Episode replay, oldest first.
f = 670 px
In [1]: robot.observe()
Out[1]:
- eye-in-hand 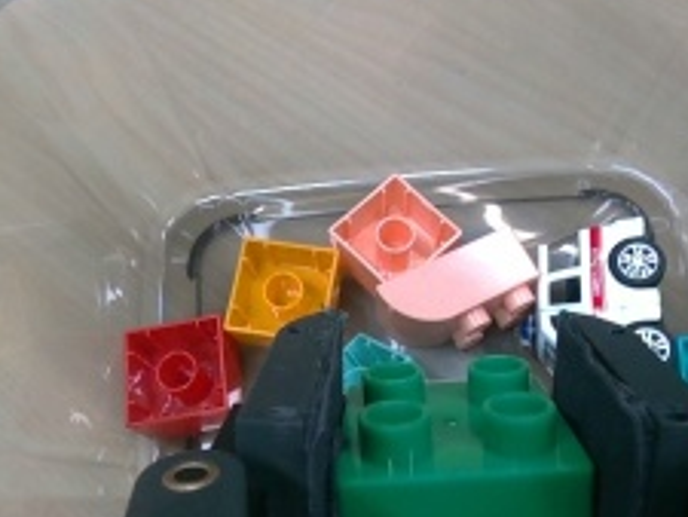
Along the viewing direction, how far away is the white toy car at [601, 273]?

around 7.9 inches

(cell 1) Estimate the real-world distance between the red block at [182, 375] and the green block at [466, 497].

around 5.8 inches

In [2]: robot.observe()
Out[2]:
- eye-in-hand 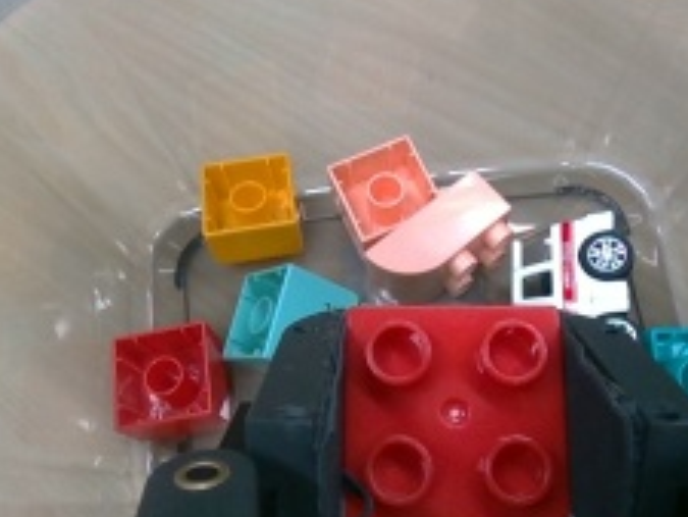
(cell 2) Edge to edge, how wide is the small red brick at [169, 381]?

around 1.4 inches

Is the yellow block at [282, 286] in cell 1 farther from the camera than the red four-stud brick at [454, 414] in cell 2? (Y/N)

Y

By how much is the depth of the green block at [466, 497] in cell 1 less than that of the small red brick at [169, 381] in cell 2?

5.2 inches

